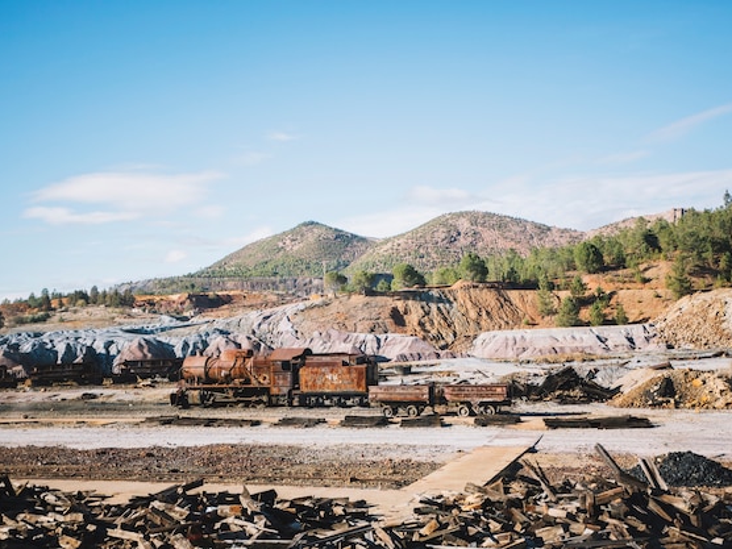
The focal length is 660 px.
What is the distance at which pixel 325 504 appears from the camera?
16.9 metres

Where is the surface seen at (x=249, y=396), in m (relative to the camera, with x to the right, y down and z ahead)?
(-7.10, 7.47, 40.04)

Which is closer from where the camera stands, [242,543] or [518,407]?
[242,543]

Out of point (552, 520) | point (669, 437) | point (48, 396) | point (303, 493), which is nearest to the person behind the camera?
point (552, 520)

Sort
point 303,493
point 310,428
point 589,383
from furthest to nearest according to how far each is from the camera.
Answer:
point 589,383 > point 310,428 > point 303,493

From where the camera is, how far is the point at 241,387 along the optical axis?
1568 inches

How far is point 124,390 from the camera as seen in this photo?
173 ft

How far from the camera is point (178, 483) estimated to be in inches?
835

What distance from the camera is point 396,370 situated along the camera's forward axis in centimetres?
5927

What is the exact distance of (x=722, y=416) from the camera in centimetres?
3033

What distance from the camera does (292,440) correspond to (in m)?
28.9

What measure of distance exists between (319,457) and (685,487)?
41.9 feet

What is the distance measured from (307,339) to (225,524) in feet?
194

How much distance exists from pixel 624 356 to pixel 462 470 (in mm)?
45325

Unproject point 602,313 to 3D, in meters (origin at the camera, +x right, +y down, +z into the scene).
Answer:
(28.12, 4.71, 78.13)

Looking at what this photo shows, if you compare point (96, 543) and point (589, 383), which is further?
point (589, 383)

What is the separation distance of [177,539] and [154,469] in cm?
1041

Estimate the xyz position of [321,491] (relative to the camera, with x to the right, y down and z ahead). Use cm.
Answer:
(-131, 645, 1950)

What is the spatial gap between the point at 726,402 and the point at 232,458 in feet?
79.6

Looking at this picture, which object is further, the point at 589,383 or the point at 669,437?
the point at 589,383

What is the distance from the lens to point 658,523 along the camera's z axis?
14.0 metres

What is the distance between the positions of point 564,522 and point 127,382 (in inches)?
1978

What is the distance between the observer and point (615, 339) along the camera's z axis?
69.3m
